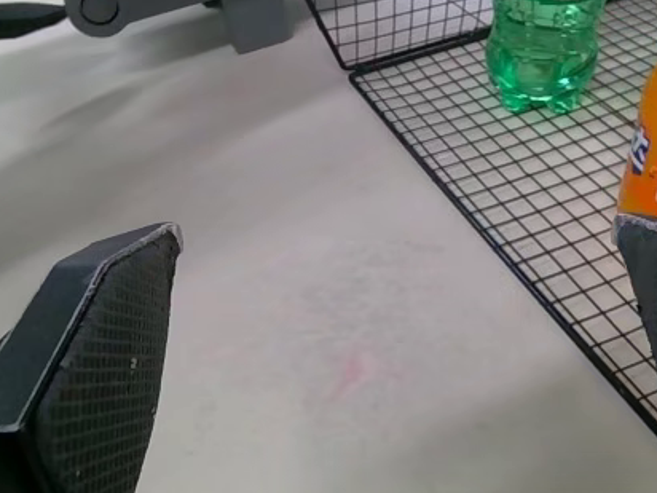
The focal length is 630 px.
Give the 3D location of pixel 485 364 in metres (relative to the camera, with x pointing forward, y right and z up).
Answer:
(0.252, 0.062, -0.047)

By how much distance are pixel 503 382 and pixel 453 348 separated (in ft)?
0.079

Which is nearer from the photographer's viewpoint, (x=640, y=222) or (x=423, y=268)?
(x=640, y=222)

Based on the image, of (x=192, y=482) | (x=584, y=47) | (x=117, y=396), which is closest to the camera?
(x=117, y=396)

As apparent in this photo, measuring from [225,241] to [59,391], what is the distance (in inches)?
10.21

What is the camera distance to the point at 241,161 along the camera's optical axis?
36.7 cm

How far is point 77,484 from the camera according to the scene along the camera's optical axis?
0.065m

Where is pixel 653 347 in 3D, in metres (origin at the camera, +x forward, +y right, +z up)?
(0.095, 0.049, -0.015)

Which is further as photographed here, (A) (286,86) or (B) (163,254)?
(A) (286,86)

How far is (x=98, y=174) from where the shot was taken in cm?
37.6

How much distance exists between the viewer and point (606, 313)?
261 millimetres

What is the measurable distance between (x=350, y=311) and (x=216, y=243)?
0.083 metres

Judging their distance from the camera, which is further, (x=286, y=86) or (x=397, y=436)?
(x=286, y=86)

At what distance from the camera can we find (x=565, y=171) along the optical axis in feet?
1.078

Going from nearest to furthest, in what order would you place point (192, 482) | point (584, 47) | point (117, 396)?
point (117, 396) < point (192, 482) < point (584, 47)

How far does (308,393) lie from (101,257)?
0.185 m

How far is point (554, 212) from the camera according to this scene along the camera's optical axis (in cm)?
30.8

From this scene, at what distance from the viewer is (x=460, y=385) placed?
24.7 centimetres

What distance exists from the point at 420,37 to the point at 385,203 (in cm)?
18.3

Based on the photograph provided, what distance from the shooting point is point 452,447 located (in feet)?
0.755

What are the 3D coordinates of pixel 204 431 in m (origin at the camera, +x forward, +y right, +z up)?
(0.247, -0.048, -0.071)

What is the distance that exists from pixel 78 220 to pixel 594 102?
0.305 metres

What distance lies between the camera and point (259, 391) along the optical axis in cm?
25.7
